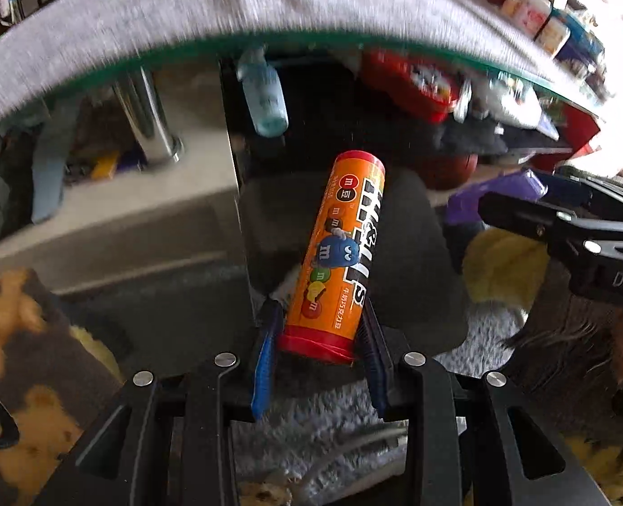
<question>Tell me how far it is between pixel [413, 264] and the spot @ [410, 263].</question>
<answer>0.004 m.</answer>
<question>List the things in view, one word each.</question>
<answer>Tube, gripper, table, bottle, shelf, fabric</answer>
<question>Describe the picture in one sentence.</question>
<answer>A black gripper's jaws are around an orange M&M's tube with red ends, in front of a glass table with a grey cover and cluttered items on a shelf beneath.</answer>
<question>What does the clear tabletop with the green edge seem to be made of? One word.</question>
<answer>Glass</answer>
